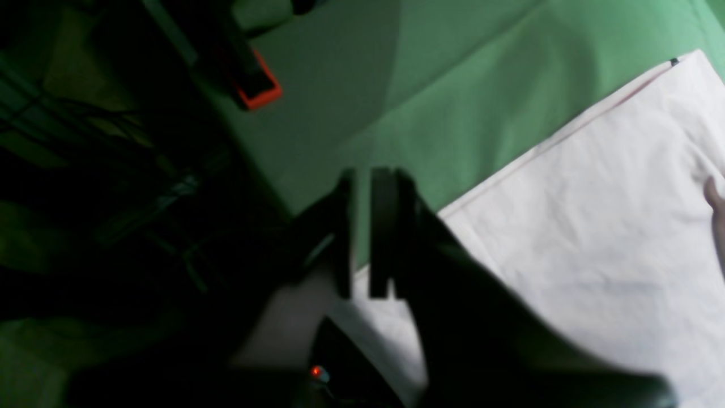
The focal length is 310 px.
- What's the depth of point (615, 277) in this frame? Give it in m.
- 0.251 meters
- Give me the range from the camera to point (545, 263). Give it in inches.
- 9.5 inches
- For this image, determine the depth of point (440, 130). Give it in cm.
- 25.0 centimeters
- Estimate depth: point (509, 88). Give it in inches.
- 10.8 inches
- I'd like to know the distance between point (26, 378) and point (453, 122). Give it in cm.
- 117.8 centimeters
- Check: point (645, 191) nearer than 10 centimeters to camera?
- no
